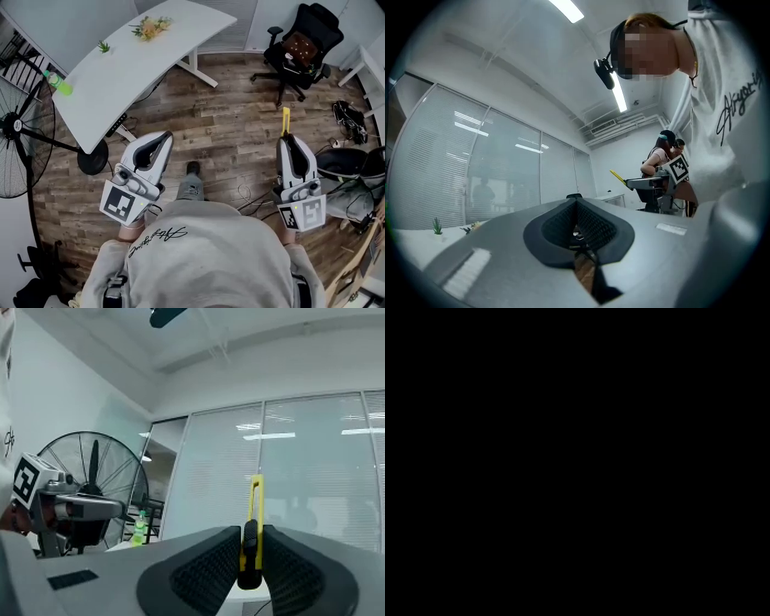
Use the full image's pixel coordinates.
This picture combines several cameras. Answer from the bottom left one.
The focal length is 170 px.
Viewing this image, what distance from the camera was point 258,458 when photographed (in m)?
1.521

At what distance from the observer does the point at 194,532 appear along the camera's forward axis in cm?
171.9

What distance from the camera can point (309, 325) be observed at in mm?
1380

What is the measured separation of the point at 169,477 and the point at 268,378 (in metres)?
1.845

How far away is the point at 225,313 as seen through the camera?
1.723 m

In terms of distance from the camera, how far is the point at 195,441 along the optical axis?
2.125 m

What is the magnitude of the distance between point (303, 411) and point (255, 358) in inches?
47.41

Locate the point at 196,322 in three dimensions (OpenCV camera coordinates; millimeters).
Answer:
(-87, -1915, 1934)

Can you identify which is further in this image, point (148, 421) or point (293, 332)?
point (148, 421)

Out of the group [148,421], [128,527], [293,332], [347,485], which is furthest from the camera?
[148,421]

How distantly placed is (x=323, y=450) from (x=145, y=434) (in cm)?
258.6

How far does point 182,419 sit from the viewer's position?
2.523m

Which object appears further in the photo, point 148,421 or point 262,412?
point 148,421

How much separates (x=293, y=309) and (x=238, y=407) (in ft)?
4.770

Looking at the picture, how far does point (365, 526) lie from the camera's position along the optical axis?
2.492 feet

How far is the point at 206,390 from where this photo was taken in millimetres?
2344

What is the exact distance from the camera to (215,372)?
2.378 m

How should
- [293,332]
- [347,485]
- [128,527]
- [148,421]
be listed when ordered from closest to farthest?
[347,485] < [293,332] < [128,527] < [148,421]

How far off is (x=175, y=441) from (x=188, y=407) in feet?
1.743

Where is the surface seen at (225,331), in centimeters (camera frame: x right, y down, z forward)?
(34.1, -180.6, 190.1)

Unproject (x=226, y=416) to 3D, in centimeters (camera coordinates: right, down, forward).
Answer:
(40.1, -55.4, 194.7)

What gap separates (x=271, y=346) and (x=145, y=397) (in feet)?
7.342

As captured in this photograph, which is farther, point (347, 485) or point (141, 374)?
point (141, 374)
